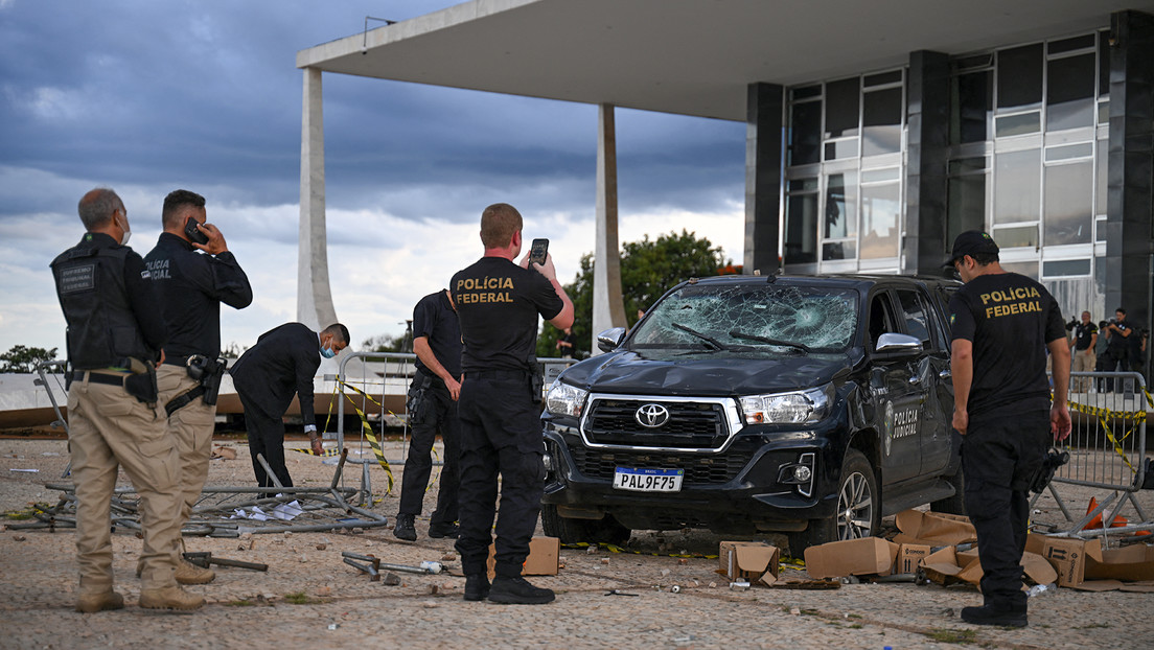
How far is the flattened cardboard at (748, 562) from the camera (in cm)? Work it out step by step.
Edges: (718, 562), (778, 562)
Actual size ≈ 34.1 cm
Size in pixels = 778 - 718 = 60 px
Focal length ≈ 1270 px
Distance from the camera = focal length · actual size / size in pixels = 1270 · 34.1 / 60 = 721.8 cm
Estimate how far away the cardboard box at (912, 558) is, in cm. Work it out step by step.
Edges: (897, 553), (930, 553)
Actual size ≈ 19.8 cm
Size in pixels = 930 - 897 = 33 px
Distance from the camera = focal length · actual size / size in pixels = 1270 · 19.8 / 33 = 762.0 cm
